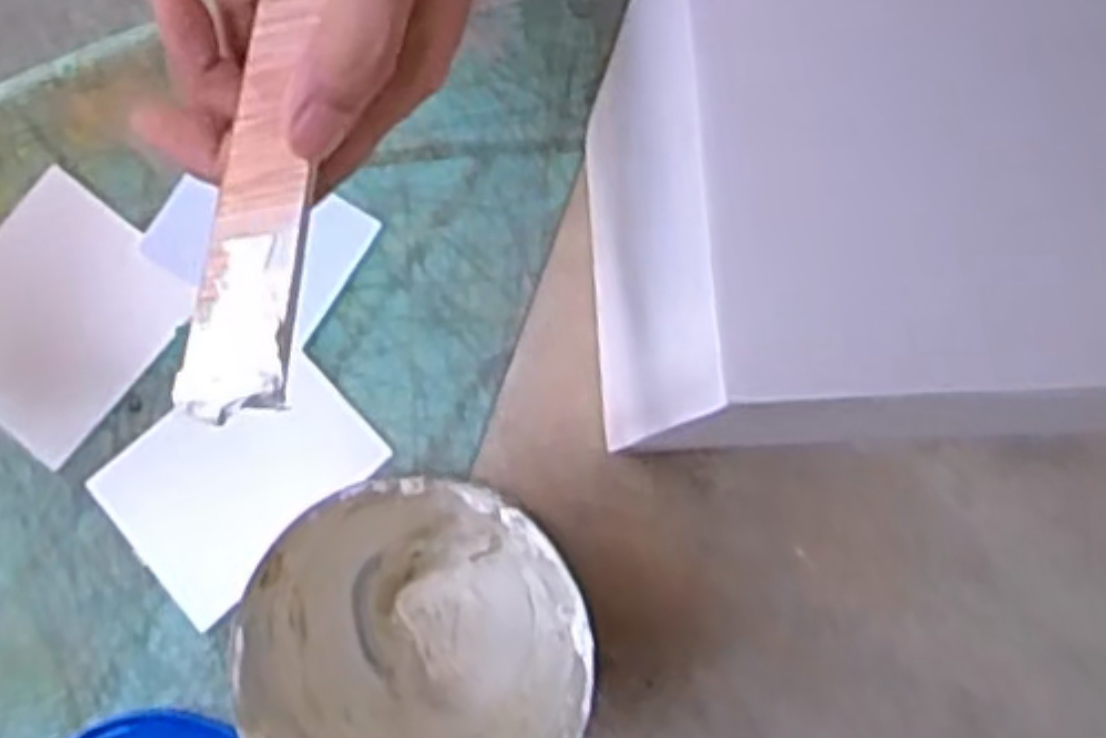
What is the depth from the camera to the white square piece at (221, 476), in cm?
47.8
